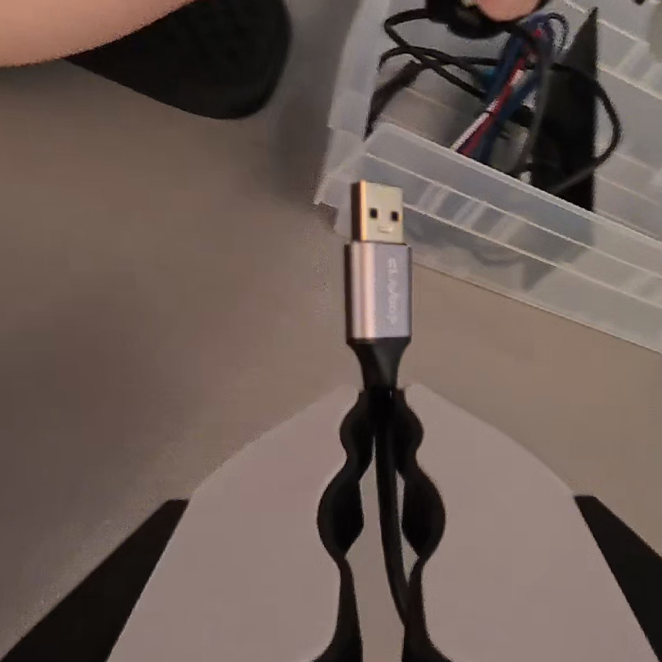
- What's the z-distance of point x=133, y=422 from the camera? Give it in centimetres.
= 31.4
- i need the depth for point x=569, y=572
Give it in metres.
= 0.076
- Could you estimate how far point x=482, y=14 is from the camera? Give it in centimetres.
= 24.8
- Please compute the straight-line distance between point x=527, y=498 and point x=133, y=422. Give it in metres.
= 0.258
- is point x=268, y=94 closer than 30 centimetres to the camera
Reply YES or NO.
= NO
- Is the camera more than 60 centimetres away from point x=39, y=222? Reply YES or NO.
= NO
